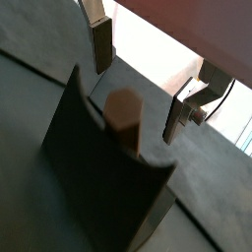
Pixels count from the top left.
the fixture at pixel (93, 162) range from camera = 125 mm.
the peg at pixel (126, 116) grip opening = 26 mm.
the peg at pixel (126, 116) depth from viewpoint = 116 mm.
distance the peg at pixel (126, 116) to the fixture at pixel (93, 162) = 39 mm.
